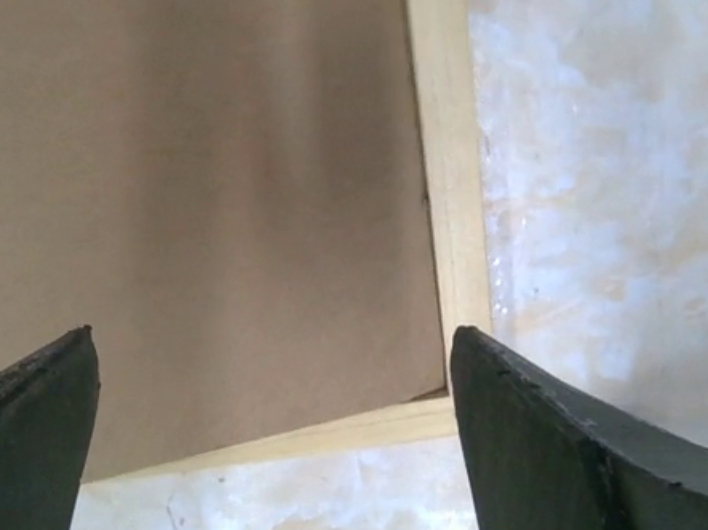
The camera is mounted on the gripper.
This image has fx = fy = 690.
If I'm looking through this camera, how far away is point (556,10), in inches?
Approximately 7.9 in.

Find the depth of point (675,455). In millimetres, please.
It's roughly 86 mm from the lens.

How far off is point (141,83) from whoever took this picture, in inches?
About 7.8 in.

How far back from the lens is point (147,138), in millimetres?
204 mm, roughly.

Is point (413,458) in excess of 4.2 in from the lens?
Yes

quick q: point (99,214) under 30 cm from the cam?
Yes

